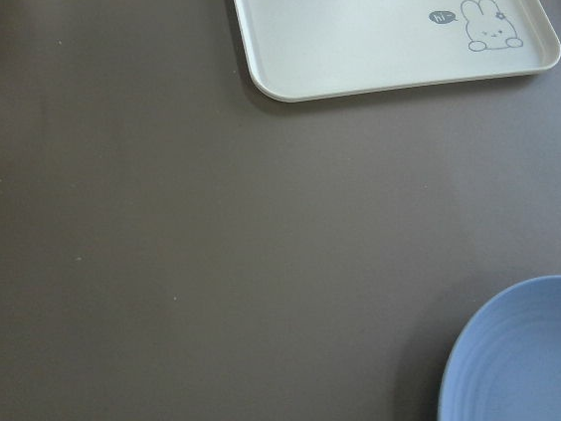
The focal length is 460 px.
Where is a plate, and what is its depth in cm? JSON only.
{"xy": [340, 18], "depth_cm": 43.7}
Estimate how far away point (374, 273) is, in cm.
35.0
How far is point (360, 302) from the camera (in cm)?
34.1
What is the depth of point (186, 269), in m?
0.33
